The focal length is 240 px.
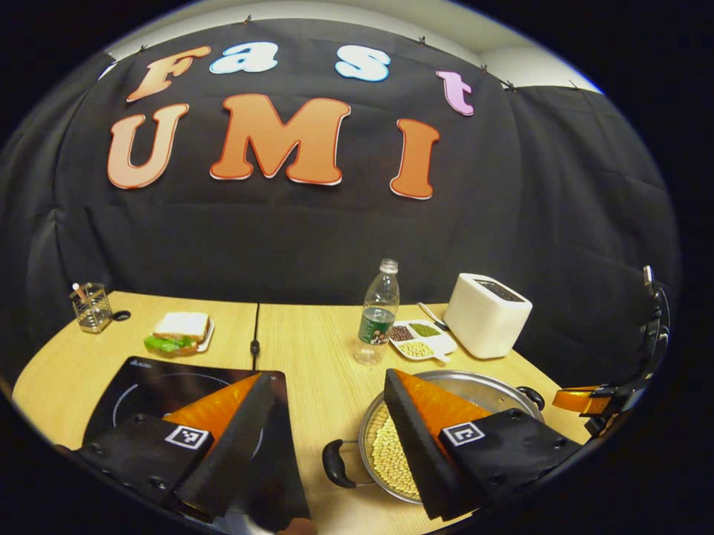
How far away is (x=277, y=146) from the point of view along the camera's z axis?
0.559 metres

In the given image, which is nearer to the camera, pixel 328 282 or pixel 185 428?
pixel 185 428

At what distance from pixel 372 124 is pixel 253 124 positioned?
1.178 feet

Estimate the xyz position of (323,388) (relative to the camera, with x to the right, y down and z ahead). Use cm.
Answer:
(-5.1, 23.9, 36.2)

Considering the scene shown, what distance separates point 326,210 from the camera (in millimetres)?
682

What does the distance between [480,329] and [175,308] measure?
2.537ft

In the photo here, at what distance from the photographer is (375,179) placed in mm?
692

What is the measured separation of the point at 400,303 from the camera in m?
0.876

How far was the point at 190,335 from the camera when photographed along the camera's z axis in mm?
358

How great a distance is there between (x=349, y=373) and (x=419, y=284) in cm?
54.3

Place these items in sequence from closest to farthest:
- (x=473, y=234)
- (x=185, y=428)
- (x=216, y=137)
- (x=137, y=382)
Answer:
(x=185, y=428), (x=137, y=382), (x=216, y=137), (x=473, y=234)

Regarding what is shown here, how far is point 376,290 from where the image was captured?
0.413 meters

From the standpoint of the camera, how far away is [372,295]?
41.6cm

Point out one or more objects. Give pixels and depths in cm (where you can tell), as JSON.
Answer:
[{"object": "sandwich", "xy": [179, 331], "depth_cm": 35.3}, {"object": "pot", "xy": [485, 386], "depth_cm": 30.5}, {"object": "white appliance", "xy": [488, 312], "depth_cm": 46.5}, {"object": "cooktop", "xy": [149, 379], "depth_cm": 20.6}, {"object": "wire holder", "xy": [91, 306]}, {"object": "water bottle", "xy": [377, 312]}]

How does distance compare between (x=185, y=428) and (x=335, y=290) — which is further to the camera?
(x=335, y=290)

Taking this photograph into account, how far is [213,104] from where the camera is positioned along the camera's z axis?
0.445 meters

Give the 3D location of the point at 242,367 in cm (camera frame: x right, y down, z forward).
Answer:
(-20.5, 21.3, 36.8)

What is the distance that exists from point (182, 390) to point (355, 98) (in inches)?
35.59
